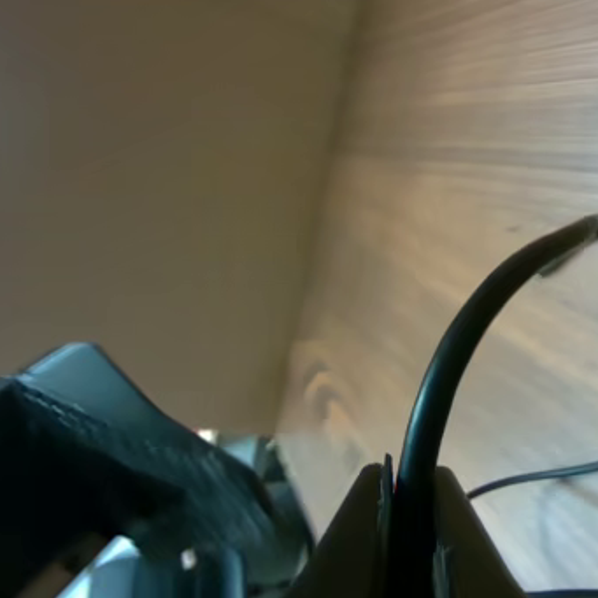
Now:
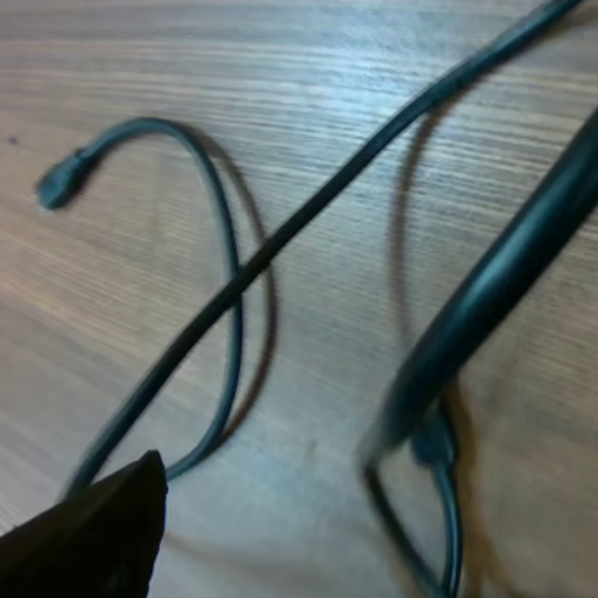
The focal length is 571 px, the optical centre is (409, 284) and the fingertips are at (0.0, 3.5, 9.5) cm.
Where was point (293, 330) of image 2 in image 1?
out of view
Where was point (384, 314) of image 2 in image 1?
out of view
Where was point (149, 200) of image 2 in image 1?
out of view
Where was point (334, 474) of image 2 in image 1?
out of view
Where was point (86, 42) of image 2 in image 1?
[580, 174]
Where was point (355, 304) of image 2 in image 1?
out of view
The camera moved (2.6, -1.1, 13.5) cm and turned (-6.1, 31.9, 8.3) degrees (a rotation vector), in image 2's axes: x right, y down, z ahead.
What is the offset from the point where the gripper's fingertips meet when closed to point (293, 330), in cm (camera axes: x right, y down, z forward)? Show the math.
Same point in image 1: out of view, so can't triangulate
Depth by eye ≈ 21.2 cm
Right of the camera = (x − centre x) × depth / focal length = (293 − 409) × 21.2 / 571 = -4.3 cm
Down from the camera = (y − centre y) × depth / focal length = (330 − 284) × 21.2 / 571 = 1.7 cm
Offset = (right, down, depth) − fingertips = (-4.3, 1.7, 21.2) − (0.0, 3.5, 9.5) = (-4.3, -1.8, 11.7) cm
Between the fingers? no
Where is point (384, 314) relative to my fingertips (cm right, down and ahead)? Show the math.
Same point in image 1: out of view, so can't triangulate
Depth by eye ≈ 19.2 cm
Right of the camera = (x − centre x) × depth / focal length = (384 − 409) × 19.2 / 571 = -0.8 cm
Down from the camera = (y − centre y) × depth / focal length = (314 − 284) × 19.2 / 571 = 1.0 cm
Offset = (right, down, depth) − fingertips = (-0.8, 1.0, 19.2) − (0.0, 3.5, 9.5) = (-0.8, -2.5, 9.7) cm
Between the fingers? no
